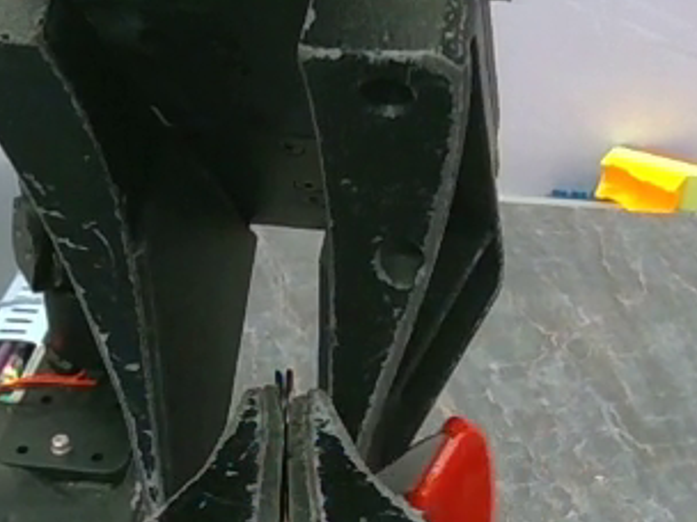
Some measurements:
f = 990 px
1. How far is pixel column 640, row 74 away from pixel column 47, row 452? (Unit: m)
0.542
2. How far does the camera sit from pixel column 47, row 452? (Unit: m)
0.503
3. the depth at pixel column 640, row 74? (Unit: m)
0.795
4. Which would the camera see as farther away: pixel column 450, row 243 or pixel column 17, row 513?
pixel column 17, row 513
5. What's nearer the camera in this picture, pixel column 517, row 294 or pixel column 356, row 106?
pixel column 356, row 106
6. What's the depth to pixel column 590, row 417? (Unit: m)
0.563
